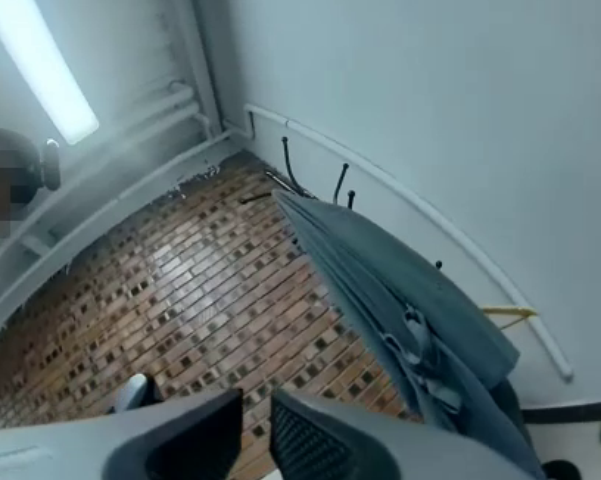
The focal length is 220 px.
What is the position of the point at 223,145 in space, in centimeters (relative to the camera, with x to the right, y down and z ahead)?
(-57.9, -76.6, 166.1)

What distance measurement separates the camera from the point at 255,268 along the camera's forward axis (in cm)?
105.6

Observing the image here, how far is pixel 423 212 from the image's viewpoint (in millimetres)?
849

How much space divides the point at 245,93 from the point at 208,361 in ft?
4.845

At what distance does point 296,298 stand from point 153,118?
139.6 centimetres

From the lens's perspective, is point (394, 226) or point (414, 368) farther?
point (394, 226)

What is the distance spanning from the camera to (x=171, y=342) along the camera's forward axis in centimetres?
80.6

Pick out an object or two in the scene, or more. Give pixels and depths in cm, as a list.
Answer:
- coat rack (410, 239): 97.8 cm

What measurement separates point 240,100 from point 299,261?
1.078m

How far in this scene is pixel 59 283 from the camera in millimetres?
884

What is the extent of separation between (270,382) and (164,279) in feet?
2.383

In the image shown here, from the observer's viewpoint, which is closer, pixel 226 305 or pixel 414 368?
pixel 414 368

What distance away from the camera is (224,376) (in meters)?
0.759

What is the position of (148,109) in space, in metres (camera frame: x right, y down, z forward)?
(-0.849, -0.821, 1.073)

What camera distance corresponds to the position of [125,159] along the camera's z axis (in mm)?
1350

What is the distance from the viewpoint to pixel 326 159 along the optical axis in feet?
3.690

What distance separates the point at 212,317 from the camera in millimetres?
895

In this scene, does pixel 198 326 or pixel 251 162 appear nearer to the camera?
pixel 198 326
